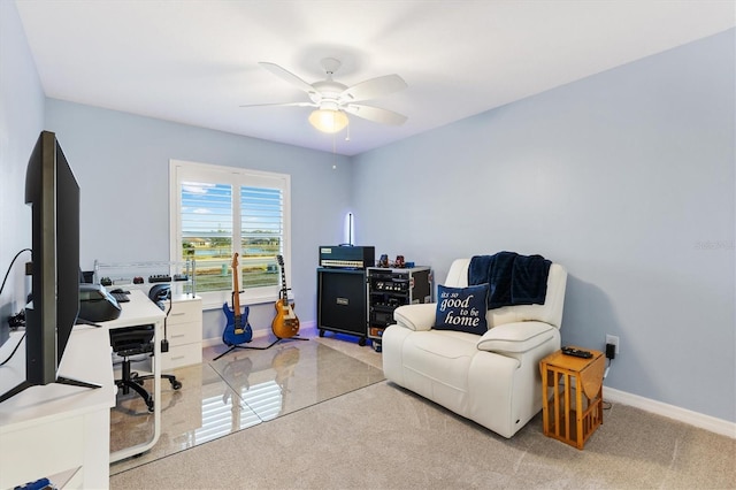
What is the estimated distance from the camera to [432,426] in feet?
7.04

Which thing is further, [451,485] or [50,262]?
[451,485]

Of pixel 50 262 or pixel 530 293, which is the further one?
pixel 530 293

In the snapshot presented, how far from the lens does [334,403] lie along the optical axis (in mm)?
2447

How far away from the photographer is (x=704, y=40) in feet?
6.82

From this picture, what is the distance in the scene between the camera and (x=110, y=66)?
7.80 feet

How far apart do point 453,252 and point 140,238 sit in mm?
3131

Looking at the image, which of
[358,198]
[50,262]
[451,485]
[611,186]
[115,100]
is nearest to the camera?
[50,262]

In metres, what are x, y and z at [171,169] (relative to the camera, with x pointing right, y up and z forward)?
(-2.01, 0.77, 3.48)

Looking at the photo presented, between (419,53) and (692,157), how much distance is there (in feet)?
6.04

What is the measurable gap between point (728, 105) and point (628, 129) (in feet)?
1.58

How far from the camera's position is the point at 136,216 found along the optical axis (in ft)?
10.8

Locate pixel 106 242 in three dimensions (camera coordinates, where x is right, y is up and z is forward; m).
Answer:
(-2.43, 0.03, 3.16)

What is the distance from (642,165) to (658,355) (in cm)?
129

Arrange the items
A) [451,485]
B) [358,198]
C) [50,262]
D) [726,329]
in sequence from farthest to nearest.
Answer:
[358,198], [726,329], [451,485], [50,262]

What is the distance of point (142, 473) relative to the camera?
67.6 inches

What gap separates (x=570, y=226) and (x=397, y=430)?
2.01m

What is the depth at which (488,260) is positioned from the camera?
2.84 meters

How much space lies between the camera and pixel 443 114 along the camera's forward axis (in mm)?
3297

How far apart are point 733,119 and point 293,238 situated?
3945mm

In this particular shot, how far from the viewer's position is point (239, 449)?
191 centimetres

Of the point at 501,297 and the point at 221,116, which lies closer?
the point at 501,297

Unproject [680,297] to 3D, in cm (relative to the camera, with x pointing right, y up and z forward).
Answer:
(200, -34, 218)
